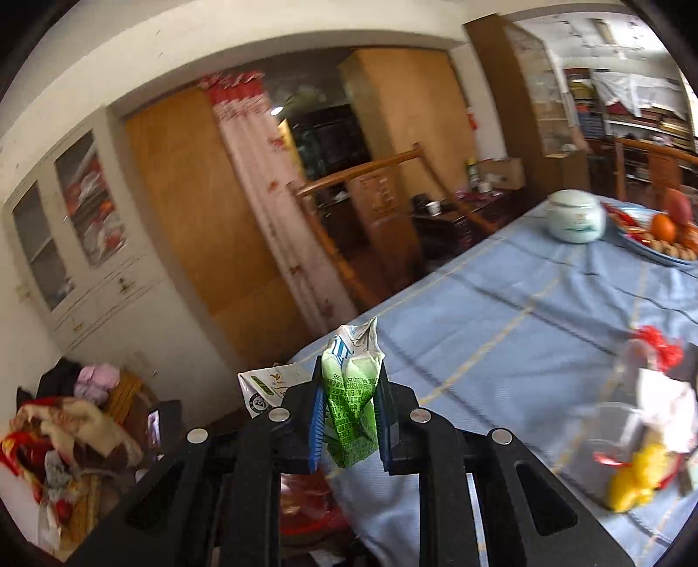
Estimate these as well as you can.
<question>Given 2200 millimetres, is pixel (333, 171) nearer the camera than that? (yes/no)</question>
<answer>No</answer>
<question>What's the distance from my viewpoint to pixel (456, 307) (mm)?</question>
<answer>The z-distance from the camera to pixel (456, 307) is 360 millimetres.</answer>
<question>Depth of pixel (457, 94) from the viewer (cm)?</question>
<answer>Pixel (457, 94) sits 180 centimetres from the camera.</answer>
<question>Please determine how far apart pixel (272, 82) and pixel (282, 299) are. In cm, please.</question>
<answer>The real-world distance between pixel (272, 82) and pixel (282, 299) is approximately 221 centimetres.</answer>
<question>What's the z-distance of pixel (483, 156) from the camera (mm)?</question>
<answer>In camera coordinates, pixel (483, 156) has a depth of 2113 millimetres.</answer>
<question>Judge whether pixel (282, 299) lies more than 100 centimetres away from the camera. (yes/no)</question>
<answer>Yes</answer>
